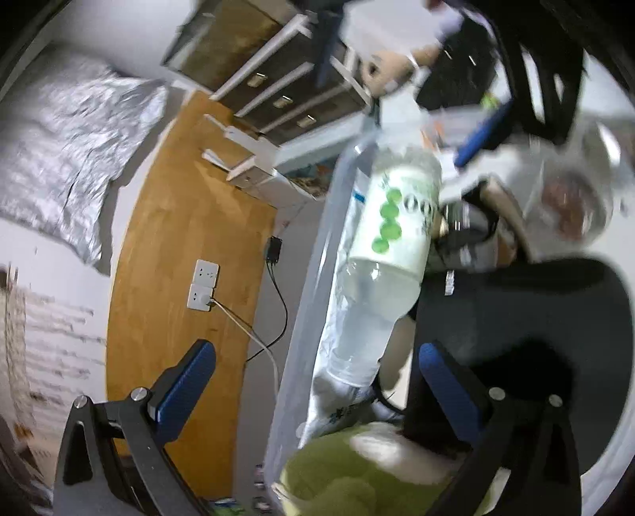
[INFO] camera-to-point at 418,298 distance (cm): 17.0
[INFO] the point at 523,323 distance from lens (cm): 10.3
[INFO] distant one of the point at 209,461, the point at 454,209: point at 209,461
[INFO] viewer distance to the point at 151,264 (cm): 63.0
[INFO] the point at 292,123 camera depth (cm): 57.8
